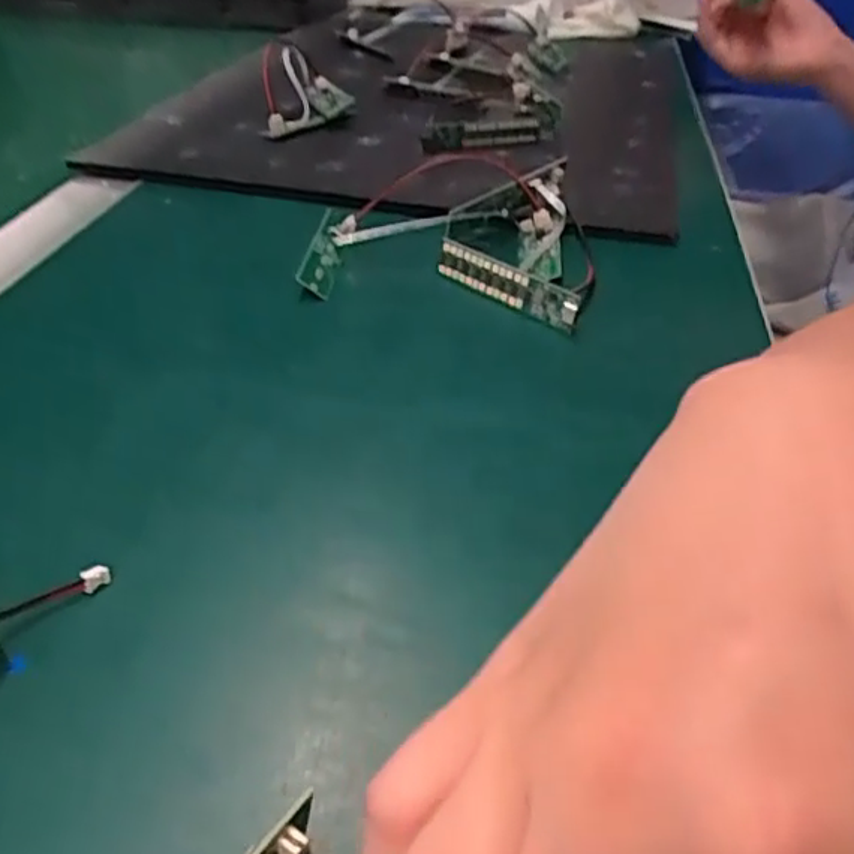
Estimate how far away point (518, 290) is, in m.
0.399
